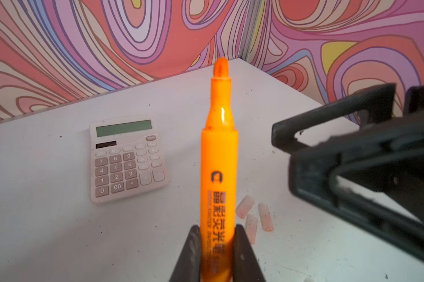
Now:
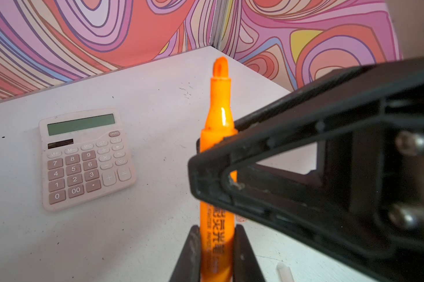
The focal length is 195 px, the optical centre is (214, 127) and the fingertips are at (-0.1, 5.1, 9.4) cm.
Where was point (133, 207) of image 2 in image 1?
[165, 206]
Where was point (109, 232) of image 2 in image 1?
[144, 227]
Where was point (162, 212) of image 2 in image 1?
[191, 213]
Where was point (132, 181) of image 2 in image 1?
[165, 182]
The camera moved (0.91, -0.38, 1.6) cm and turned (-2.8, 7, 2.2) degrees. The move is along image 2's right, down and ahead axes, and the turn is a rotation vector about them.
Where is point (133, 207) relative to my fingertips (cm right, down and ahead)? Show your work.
In image 1: (165, 206)
Lens distortion: small
Corrected for the turn = (165, 206) rotated by (2.8, -7, -2.2) degrees = (143, 200)
Parallax in x = 143 - 133 = 10 px
Pixels from centre = 143 - 214 = -71 px
Depth = (focal length · move right - pixels from centre · move ahead) / parallax = (195 · 0.91 - (-71) · 1.6) / 10 = (177.45 - (-113.6)) / 10 = 291.05 / 10 = 29.1 cm
Right of the camera ≈ -12.2 cm
Down from the camera ≈ 11.2 cm
From the fingertips = (right, down, depth) - fingertips = (-12.2, 11.2, 29.1) - (-0.1, 5.1, 9.4) = (-12.1, 6.1, 19.7) cm
Would the fingertips close on that exact spot? no
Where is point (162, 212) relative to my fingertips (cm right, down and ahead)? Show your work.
In image 1: (191, 213)
Lens distortion: small
Corrected for the turn = (191, 213) rotated by (2.8, -7, -2.2) degrees = (170, 205)
Parallax in x = 170 - 162 = 8 px, too small to triangulate
Depth ≈ 29.7 cm
Right of the camera ≈ -8.0 cm
Down from the camera ≈ 12.1 cm
From the fingertips = (right, down, depth) - fingertips = (-8.0, 12.1, 29.7) - (-0.1, 5.1, 9.4) = (-7.9, 7.0, 20.3) cm
Would the fingertips close on that exact spot? no
